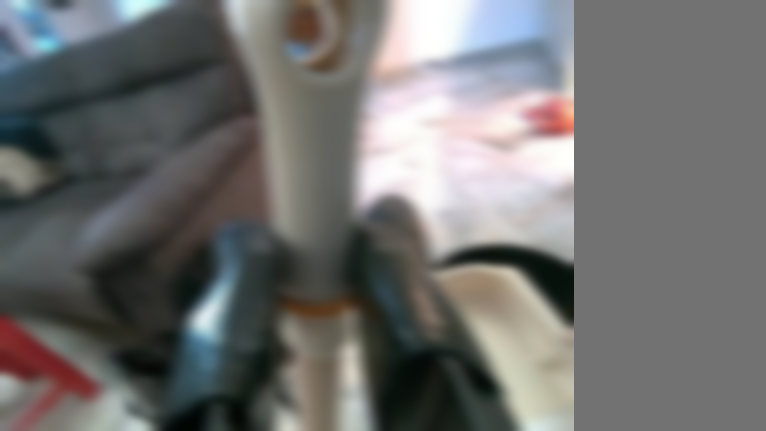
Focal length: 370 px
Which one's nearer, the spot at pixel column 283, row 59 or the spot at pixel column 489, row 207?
spot at pixel column 283, row 59
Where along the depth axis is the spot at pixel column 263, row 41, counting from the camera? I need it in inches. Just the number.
2.5
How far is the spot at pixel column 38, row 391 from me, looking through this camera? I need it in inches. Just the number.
45.8
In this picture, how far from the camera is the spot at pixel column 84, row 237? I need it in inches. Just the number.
34.2
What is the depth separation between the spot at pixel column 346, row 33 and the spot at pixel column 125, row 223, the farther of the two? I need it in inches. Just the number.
29.9
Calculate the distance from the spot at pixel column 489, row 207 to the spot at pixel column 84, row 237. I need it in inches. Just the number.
50.9
